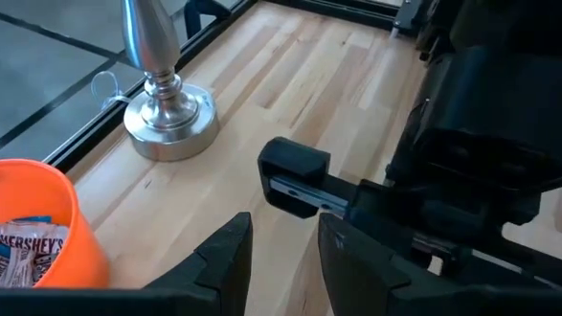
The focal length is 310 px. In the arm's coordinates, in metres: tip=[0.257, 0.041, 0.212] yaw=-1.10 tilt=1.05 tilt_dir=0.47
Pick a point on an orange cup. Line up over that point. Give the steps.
Orange cup: at (6, 190)
Where the gripper would land: below the picture
Gap right in the picture: about -0.245 m
Gap up in the picture: about 0.114 m
Picture right, in the arm's axes = (cos(yaw), sin(yaw)) = (cos(-1.10), sin(-1.10)) = (0.454, -0.891)
Picture up, in the arm's axes = (-sin(yaw), cos(yaw)) = (0.891, 0.454)
Move = gap right * picture right + gap up * picture up = -0.245 * (0.454, -0.891) + 0.114 * (0.891, 0.454) = (-0.010, 0.270) m
Target = tip + move = (0.257, 0.041) + (-0.010, 0.270) = (0.247, 0.311) m
Distance to move = sqrt((-0.010)^2 + 0.270^2) = 0.270 m
Lined up before the move (within 0.02 m)? 0.270 >= 0.02, so no
